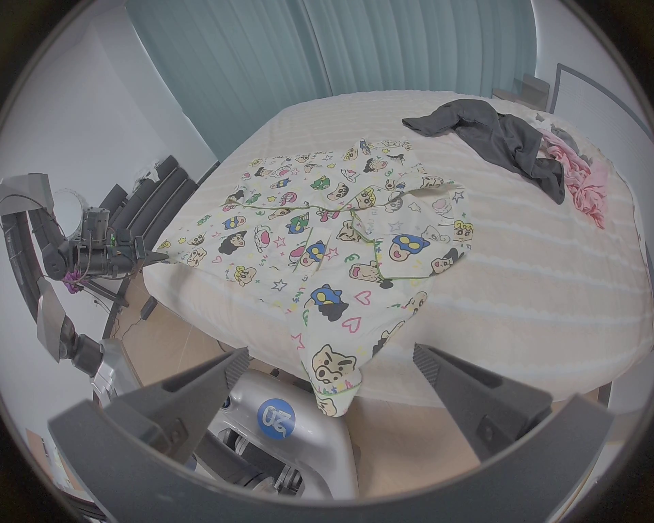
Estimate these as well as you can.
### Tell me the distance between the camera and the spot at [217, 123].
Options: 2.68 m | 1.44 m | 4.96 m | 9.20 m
1.44 m

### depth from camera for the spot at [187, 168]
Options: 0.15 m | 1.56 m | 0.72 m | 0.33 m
1.56 m

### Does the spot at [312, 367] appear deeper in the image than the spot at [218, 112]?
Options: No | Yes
No

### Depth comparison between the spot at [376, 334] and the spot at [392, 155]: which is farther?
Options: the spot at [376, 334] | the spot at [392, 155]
the spot at [392, 155]

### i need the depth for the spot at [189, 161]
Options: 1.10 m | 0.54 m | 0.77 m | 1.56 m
1.56 m

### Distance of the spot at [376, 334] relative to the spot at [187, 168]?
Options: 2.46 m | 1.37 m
2.46 m

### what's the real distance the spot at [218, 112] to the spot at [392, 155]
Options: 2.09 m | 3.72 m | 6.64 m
2.09 m

